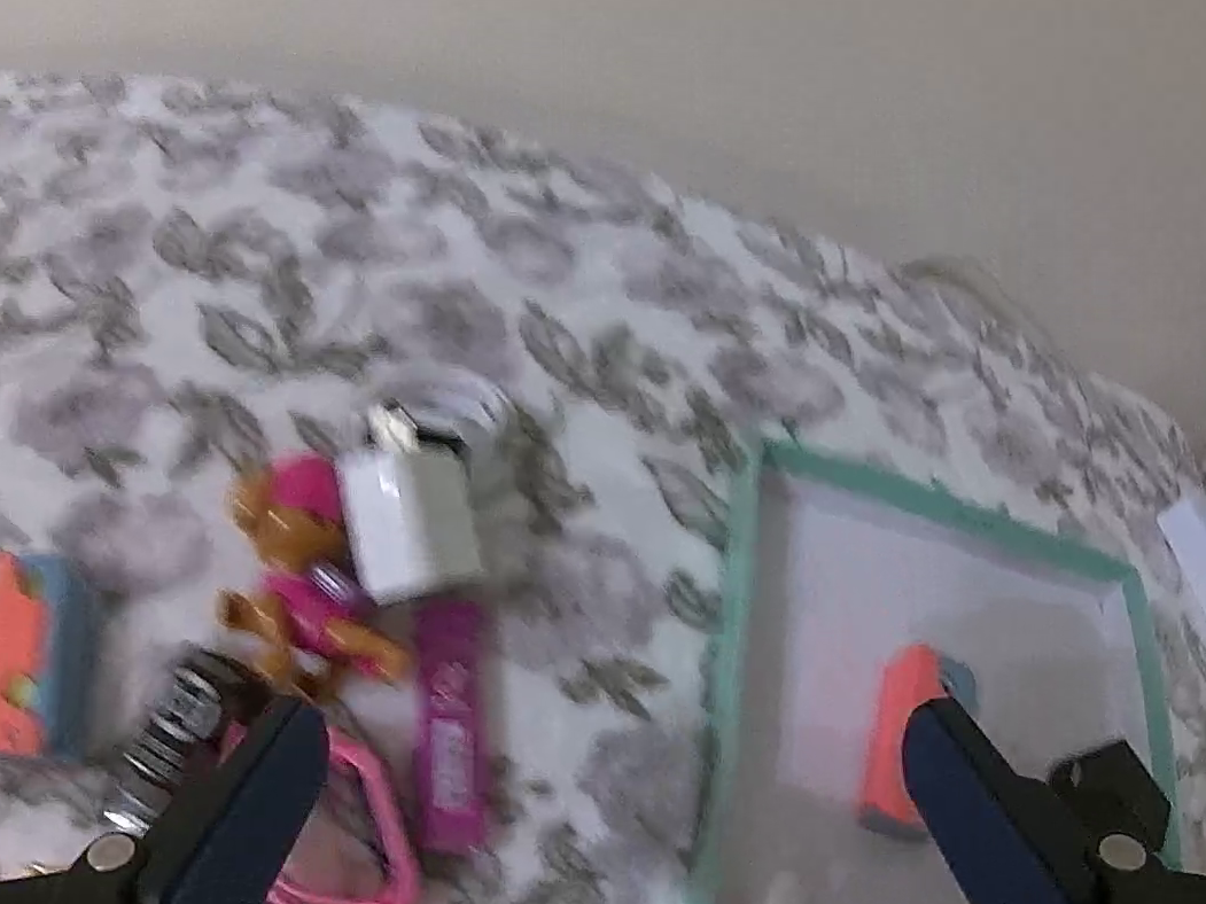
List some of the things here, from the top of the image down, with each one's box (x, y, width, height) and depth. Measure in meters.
- purple marker: [414, 597, 75, 257]; 0.196 m
- black plastic part: [1048, 741, 124, 111]; 0.207 m

